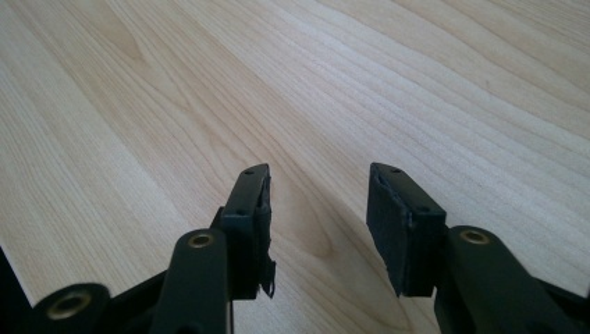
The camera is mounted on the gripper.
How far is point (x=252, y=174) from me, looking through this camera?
about 9.3 cm
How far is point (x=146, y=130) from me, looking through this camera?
about 16.1 cm
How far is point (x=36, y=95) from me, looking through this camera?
about 18.5 cm
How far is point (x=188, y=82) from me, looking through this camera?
about 16.5 cm
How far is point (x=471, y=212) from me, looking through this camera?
about 12.1 cm
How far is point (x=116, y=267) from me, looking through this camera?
about 14.1 cm
